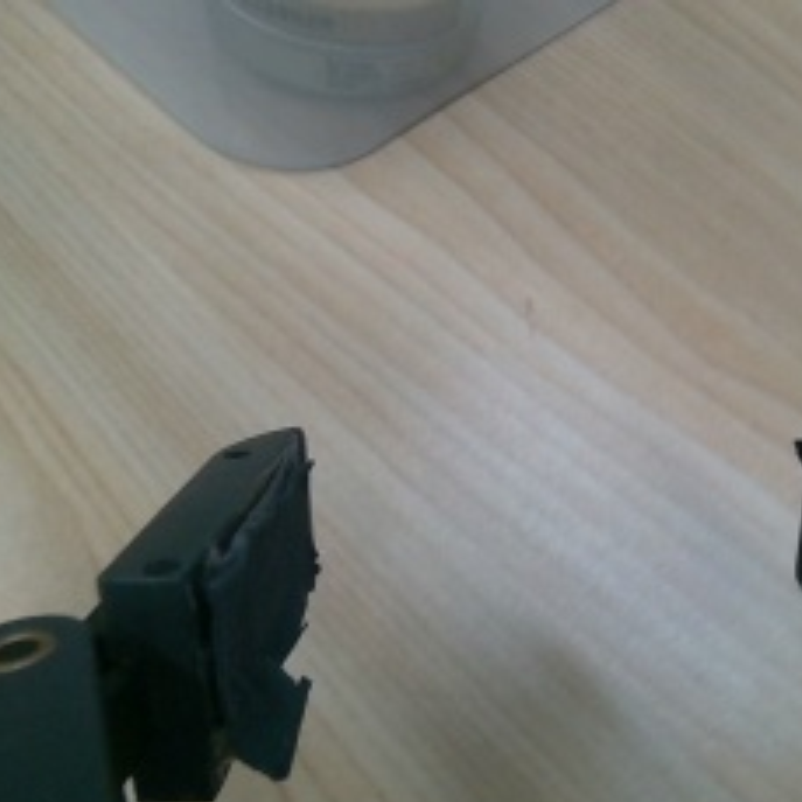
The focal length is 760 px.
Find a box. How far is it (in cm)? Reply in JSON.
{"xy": [334, 68], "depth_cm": 17.8}
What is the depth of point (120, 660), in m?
0.065
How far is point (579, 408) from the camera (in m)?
0.158
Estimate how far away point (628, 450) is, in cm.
15.6
